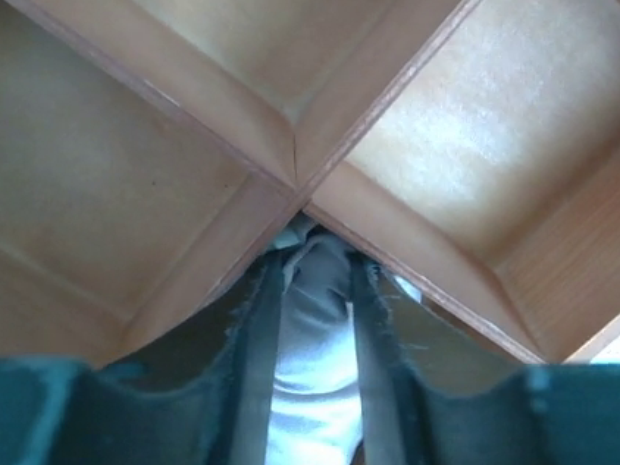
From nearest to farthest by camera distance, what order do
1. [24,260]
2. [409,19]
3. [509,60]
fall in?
[409,19]
[509,60]
[24,260]

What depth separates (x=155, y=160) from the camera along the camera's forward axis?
0.16 meters

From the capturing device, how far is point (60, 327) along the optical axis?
0.17 m

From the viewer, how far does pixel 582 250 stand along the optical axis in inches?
6.49

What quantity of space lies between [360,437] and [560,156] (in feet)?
0.35

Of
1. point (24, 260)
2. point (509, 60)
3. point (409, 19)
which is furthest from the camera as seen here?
point (24, 260)

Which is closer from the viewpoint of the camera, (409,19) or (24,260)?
(409,19)

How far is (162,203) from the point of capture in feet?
0.56

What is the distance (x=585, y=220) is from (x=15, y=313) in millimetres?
166

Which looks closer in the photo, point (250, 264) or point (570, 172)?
point (250, 264)

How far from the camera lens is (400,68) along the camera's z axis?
0.11m

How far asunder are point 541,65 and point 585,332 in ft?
0.24

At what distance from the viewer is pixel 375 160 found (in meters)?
0.17

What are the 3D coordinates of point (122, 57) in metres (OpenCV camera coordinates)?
(-0.037, -0.034, 0.110)

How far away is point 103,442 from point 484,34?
0.14 m

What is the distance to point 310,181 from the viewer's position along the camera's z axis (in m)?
0.12

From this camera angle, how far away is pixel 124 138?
0.522 ft

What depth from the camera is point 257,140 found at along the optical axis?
0.13 metres

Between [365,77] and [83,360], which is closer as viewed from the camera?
[365,77]

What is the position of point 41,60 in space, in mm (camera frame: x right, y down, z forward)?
(-70, -45, 147)

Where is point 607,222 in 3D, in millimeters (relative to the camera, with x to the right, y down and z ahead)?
(85, -3, 162)

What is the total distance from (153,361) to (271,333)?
0.184 feet

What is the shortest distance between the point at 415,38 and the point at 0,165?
119mm
